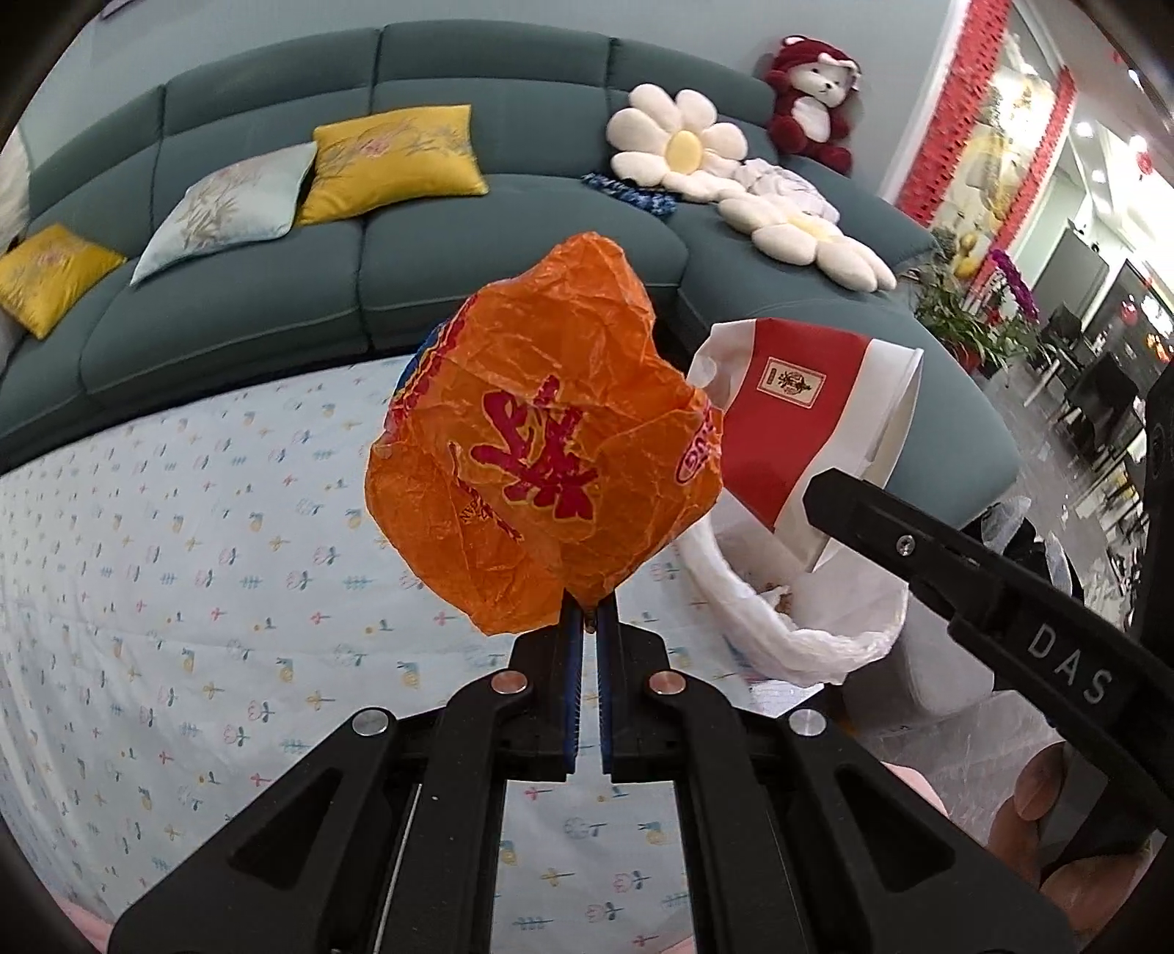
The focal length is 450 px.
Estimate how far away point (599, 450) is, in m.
0.094
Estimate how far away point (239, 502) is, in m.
0.318
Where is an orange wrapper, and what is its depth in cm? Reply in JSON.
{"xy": [540, 455], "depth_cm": 9.7}
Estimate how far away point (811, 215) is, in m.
1.116
